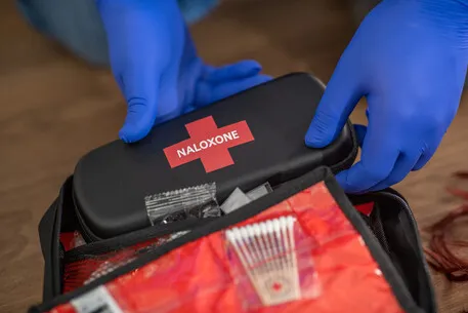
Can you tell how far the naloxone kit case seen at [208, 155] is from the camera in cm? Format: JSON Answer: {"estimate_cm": 54.7}
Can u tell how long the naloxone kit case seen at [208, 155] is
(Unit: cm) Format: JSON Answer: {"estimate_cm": 18.2}
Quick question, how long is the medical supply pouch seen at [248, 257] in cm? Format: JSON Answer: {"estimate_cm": 20.8}
